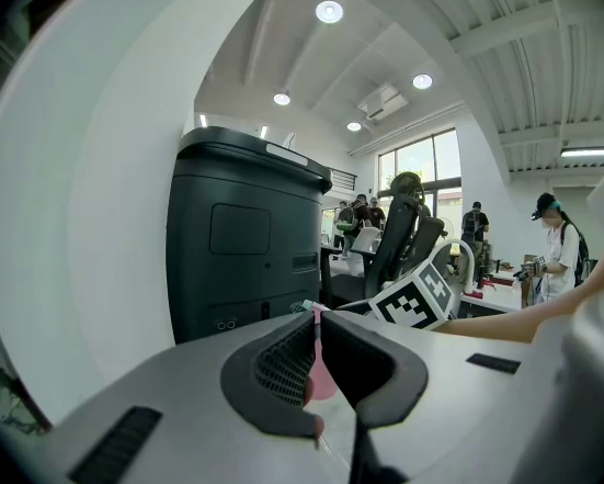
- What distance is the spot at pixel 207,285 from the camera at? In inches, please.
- Around 14.8 inches.
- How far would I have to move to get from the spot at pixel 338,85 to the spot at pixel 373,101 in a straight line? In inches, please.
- Around 47.5 inches.
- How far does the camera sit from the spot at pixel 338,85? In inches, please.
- The camera is 144.2 inches from the spot at pixel 338,85.
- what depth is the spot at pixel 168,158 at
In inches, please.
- Its depth is about 9.0 inches.
